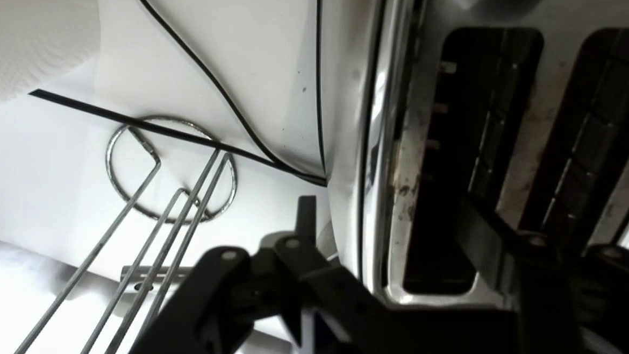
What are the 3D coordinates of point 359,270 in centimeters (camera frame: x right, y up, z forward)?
(1.9, -4.0, 16.8)

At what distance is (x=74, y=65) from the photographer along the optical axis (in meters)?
0.301

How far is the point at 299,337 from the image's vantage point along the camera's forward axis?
0.368ft

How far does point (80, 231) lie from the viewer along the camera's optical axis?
0.433m

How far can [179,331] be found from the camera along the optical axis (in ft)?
0.284

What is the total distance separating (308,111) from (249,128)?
0.056 meters

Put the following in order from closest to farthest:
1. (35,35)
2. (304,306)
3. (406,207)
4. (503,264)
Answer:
(304,306), (503,264), (406,207), (35,35)

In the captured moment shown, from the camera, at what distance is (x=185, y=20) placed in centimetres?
31.1

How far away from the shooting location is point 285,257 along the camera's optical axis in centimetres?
11.6

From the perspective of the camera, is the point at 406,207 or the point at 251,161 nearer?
the point at 406,207

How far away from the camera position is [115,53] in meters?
0.327

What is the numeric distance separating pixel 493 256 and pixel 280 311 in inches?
2.89

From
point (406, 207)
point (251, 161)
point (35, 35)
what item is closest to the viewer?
point (406, 207)

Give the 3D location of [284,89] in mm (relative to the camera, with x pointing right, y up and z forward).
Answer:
(-25, 75, 336)

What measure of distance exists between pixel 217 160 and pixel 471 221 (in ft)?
0.897

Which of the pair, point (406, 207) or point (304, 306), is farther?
point (406, 207)

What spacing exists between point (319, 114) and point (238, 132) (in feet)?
0.249

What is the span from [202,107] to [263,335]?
11.95 inches

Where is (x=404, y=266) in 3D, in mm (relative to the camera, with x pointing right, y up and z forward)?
(38, -37, 165)

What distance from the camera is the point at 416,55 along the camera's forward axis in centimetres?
12.5

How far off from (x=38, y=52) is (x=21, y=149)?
0.570 ft

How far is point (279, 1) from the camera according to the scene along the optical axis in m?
0.299
